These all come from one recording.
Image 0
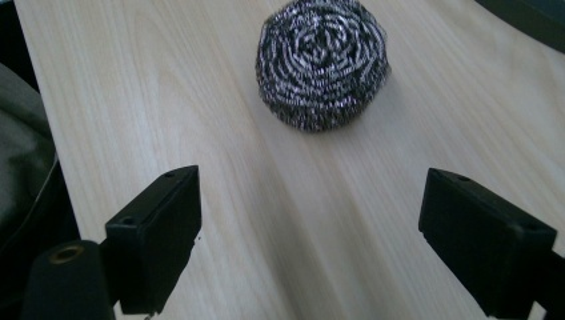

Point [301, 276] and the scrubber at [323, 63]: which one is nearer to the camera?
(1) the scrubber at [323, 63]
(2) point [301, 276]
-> (1)
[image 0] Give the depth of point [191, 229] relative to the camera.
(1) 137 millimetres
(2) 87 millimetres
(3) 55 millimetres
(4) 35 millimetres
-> (2)
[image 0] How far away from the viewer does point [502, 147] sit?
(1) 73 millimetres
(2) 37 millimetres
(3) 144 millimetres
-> (3)
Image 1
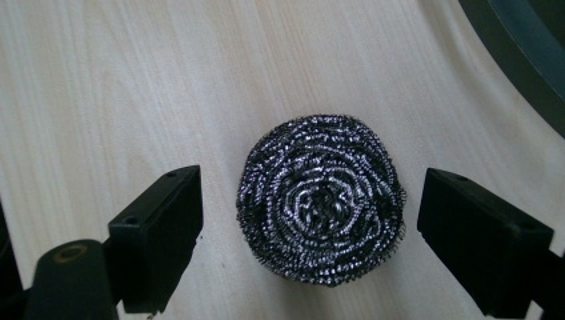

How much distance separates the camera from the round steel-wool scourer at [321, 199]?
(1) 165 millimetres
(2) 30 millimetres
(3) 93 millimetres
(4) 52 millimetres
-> (3)
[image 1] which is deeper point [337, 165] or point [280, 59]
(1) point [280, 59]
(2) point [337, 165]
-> (1)
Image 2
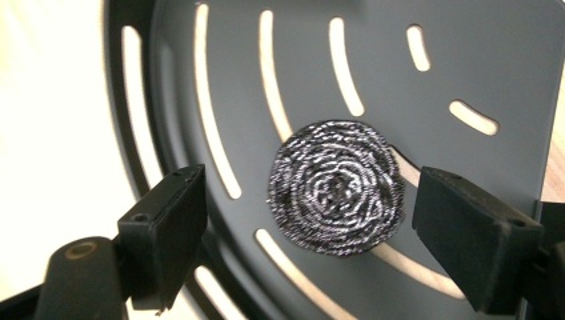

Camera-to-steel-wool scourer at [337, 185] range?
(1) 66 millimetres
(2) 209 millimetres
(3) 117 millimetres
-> (3)
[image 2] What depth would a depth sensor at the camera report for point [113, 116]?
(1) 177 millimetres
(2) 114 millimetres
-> (1)
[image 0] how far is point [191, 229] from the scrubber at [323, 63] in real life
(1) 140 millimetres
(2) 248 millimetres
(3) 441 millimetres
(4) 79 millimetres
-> (4)
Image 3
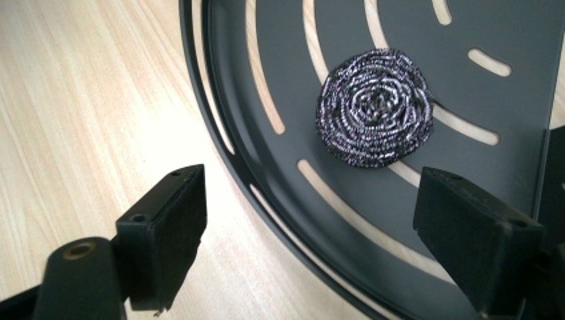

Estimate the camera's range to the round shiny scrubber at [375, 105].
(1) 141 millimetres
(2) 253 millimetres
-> (1)
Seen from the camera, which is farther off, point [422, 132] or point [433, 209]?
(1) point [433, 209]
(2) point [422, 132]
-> (2)
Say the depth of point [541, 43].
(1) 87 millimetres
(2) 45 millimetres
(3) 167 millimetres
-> (3)
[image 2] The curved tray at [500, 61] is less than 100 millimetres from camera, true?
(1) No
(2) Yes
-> (1)
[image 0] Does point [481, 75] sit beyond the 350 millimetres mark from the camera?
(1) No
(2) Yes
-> (1)
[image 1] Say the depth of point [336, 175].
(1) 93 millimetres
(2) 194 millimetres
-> (1)
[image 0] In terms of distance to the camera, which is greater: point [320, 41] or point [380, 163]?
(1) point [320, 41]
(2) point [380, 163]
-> (2)
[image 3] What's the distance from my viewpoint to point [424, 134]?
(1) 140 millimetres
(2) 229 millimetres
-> (1)
